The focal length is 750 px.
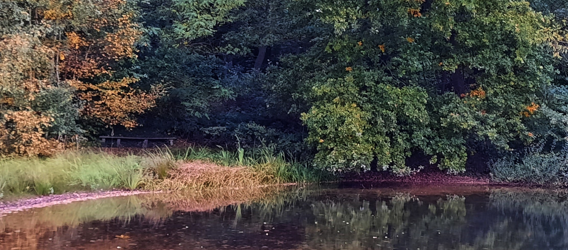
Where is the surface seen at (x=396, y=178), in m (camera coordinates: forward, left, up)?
(21.87, -3.30, -1.57)

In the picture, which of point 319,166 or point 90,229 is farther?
point 319,166

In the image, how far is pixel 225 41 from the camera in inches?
981

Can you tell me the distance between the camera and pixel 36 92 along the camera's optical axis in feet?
58.6

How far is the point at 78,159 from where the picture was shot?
708 inches

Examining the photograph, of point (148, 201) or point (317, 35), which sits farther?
point (317, 35)

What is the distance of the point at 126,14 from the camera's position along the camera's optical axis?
68.4 ft

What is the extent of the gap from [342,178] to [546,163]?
232 inches

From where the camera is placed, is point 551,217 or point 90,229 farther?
point 551,217

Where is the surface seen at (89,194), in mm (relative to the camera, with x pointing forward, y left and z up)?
(17136, 4116, -1469)

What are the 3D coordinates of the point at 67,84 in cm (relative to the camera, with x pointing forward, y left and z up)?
(1905, 514, 102)

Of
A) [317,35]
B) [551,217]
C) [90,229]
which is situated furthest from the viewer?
[317,35]

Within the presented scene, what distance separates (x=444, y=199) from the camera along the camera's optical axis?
18.0 metres

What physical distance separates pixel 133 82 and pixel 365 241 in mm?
12077

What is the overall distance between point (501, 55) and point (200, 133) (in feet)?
32.8

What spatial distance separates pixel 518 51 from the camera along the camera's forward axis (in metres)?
20.3

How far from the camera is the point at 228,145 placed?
76.1 ft

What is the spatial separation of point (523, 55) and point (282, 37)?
7.28 metres

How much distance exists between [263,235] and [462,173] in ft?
36.9

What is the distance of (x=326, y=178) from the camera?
21478 millimetres

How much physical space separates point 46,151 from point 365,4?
27.7ft

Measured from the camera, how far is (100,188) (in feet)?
58.1

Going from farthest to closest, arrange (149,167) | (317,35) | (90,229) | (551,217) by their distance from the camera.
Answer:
(317,35), (149,167), (551,217), (90,229)
